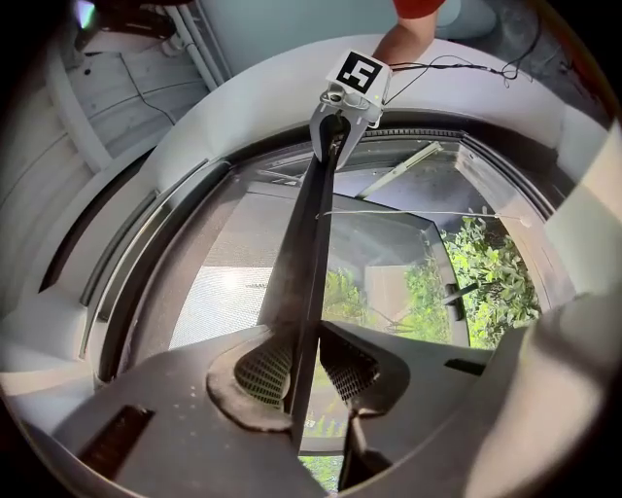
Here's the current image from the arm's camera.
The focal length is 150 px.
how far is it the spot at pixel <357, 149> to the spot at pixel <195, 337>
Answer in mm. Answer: 610mm
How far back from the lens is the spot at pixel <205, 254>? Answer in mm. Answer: 337mm
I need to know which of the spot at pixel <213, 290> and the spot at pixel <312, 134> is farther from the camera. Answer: The spot at pixel <213, 290>
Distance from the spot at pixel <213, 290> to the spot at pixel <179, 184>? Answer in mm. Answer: 382mm
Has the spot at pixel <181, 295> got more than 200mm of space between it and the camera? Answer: Yes
